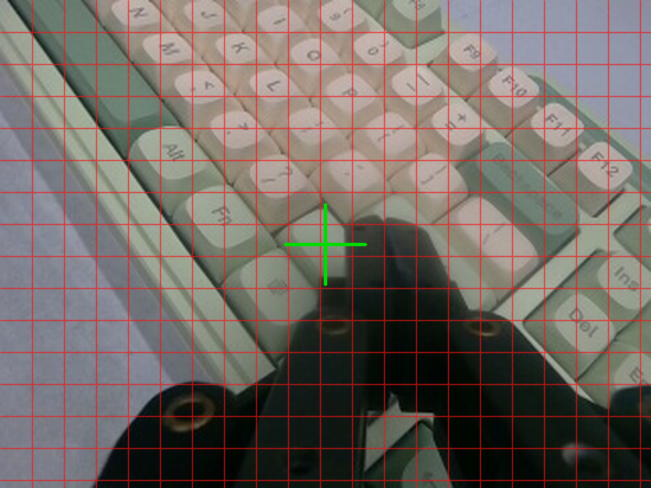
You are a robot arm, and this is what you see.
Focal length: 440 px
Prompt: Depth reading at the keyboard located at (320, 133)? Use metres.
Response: ~0.126 metres

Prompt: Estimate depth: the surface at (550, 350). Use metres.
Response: ~0.110 metres

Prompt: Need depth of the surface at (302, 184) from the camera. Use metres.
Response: ~0.117 metres

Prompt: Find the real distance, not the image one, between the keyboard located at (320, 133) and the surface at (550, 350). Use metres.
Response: ~0.085 metres

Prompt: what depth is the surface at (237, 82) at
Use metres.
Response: ~0.135 metres

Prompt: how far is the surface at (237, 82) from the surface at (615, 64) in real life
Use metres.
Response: ~0.215 metres

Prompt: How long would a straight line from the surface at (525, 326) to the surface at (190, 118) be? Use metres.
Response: ~0.108 metres

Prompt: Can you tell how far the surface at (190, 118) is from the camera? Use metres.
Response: ~0.125 metres

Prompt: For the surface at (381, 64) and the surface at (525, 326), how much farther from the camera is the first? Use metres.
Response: ~0.027 metres

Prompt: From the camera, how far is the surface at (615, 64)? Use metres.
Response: ~0.232 metres

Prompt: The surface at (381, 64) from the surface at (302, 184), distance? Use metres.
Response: ~0.054 metres

